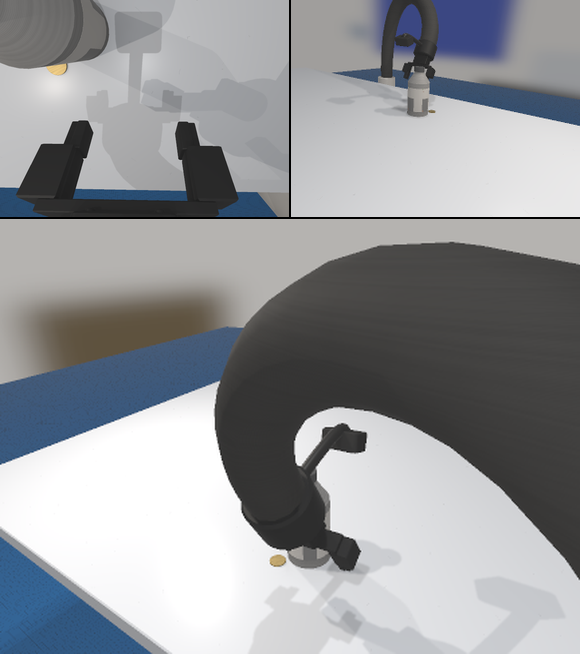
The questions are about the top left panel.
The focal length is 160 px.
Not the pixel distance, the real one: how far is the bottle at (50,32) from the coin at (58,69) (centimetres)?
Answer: Roughly 12.0 centimetres.
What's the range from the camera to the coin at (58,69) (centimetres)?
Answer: Roughly 18.5 centimetres.
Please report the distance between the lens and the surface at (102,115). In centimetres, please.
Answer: Roughly 20.8 centimetres.
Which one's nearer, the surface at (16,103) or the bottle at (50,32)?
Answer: The bottle at (50,32).
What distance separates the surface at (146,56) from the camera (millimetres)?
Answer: Roughly 185 millimetres.
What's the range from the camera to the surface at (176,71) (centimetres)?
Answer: Roughly 19.1 centimetres.
